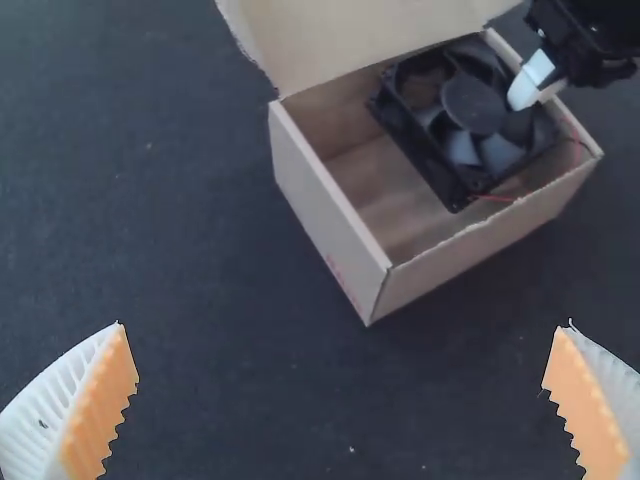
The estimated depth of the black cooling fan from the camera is 31.7 centimeters.
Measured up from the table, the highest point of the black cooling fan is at 9.3 centimeters.
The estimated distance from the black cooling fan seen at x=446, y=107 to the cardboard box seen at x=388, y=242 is 10.5 centimeters.
